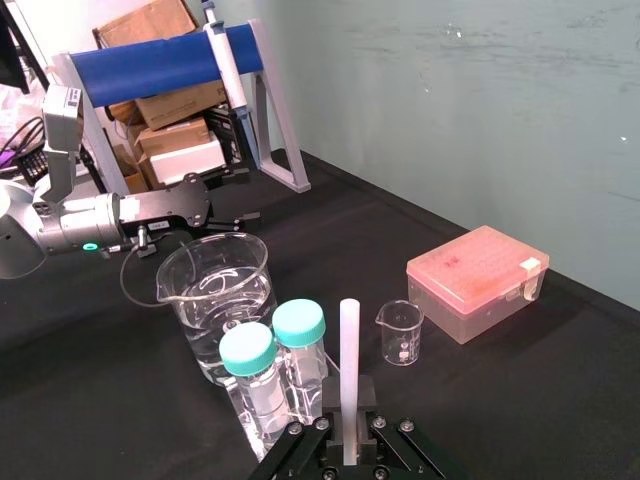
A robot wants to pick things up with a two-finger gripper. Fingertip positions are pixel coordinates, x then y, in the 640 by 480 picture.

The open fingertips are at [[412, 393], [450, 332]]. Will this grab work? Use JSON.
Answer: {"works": false, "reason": "slips"}

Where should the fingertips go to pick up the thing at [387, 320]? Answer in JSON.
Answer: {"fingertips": [[366, 336], [435, 337]]}

